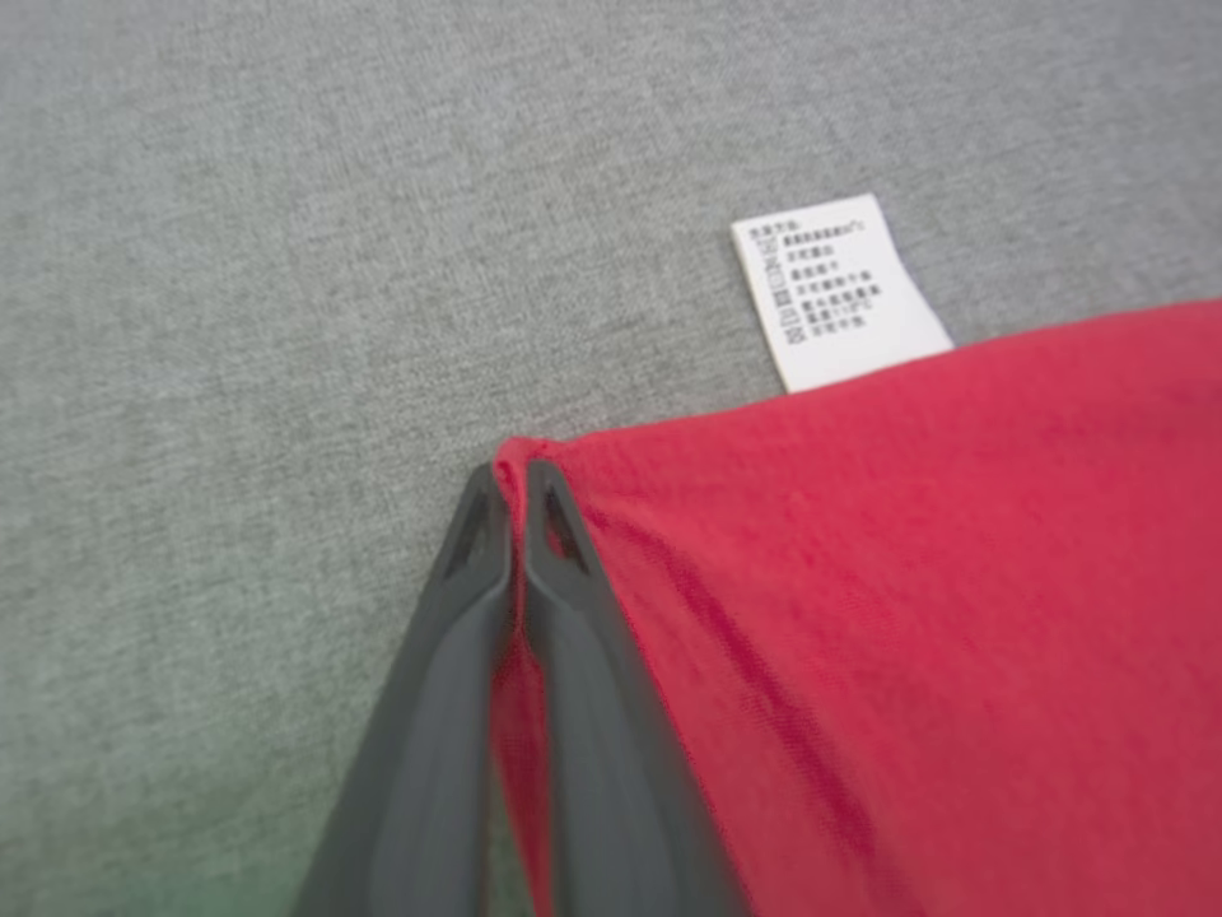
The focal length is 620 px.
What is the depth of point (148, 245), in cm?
10.7
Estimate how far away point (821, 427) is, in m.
0.093
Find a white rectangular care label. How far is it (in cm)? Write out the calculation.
Pixel: (838, 292)
Endpoints: (757, 310), (904, 267)
Size in pixels = sqrt((904 - 757)**2 + (310 - 267)**2) = 153 px
Actual size ~ 2.5 cm
Distance = focal length * actual size / size in pixels = 620 * 2.5 / 153 = 10.1 cm
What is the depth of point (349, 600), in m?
0.090
